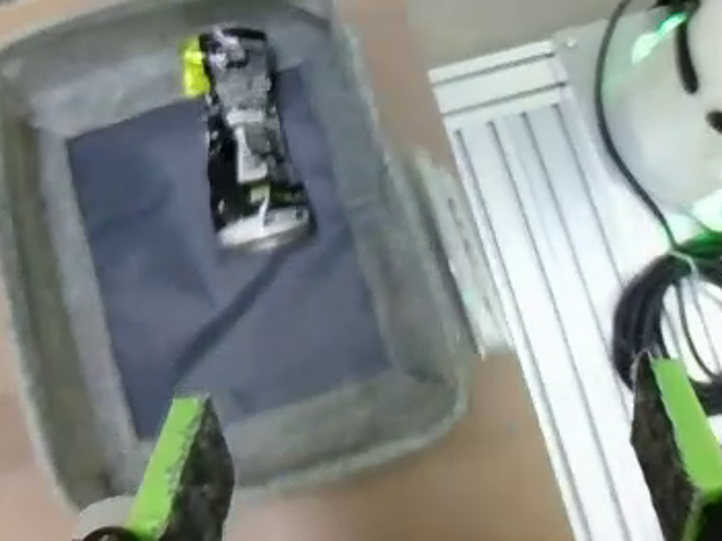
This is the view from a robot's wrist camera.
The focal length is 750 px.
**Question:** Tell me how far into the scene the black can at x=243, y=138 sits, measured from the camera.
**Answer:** 0.412m

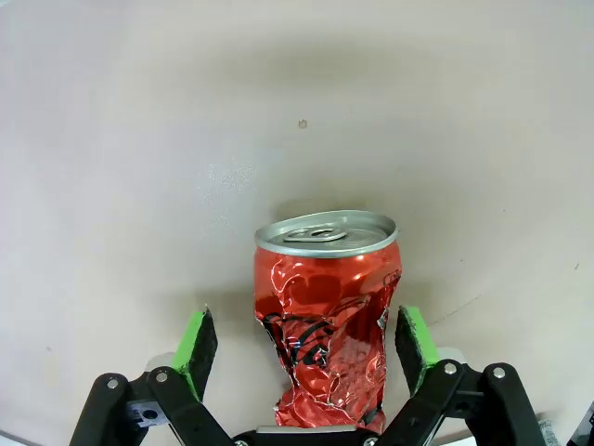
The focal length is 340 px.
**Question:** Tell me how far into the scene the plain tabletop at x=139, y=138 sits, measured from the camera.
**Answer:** 0.129m

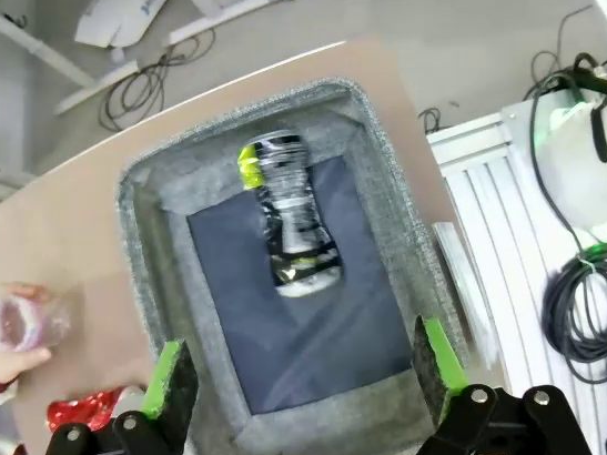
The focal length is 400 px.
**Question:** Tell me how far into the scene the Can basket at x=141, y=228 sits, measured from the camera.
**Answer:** 0.324m

